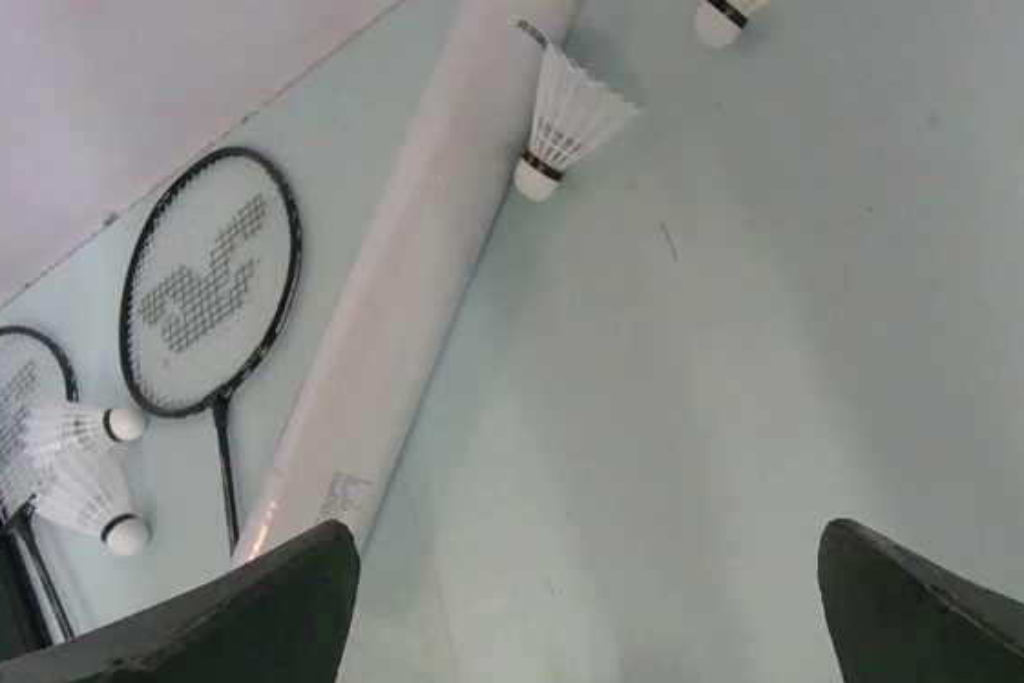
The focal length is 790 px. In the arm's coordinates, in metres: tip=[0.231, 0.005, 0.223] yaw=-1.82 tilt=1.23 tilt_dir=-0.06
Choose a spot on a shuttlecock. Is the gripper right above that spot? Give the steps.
Shuttlecock: pixel (583, 114)
Going straight down, the gripper lands at: (837, 614)
Error right in the picture ≈ -0.108 m
Error up in the picture ≈ 0.282 m
Picture right, in the arm's axes = (cos(yaw), sin(yaw)) = (cos(-1.82), sin(-1.82)) = (-0.247, -0.969)
Picture up, in the arm's axes = (-sin(yaw), cos(yaw)) = (0.969, -0.247)
Move = error right × picture right + error up × picture up = -0.108 × (-0.247, -0.969) + 0.282 × (0.969, -0.247) = (0.300, 0.035) m
New position = tip + move = (0.231, 0.005) + (0.300, 0.035) = (0.531, 0.040) m
Length of the move = √(0.300² + 0.035²) = 0.302 m
Lined up (within 0.02 m)? 0.302 ≥ 0.02, so no
